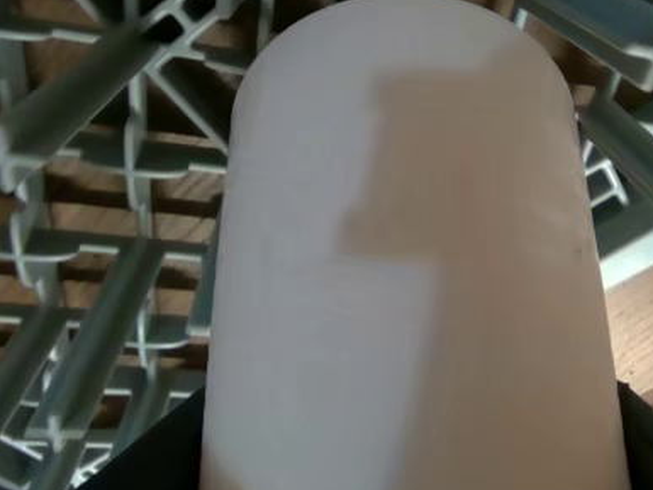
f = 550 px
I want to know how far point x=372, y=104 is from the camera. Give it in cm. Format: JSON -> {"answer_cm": 8.1}
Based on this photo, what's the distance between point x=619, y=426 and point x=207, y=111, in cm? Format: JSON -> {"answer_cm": 14.9}
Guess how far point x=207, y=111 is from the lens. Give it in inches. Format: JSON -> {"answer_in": 7.2}
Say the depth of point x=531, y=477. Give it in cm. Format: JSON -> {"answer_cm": 6.6}
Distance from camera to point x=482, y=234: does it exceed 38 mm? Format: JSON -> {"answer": true}
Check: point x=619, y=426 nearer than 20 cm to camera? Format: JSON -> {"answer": true}
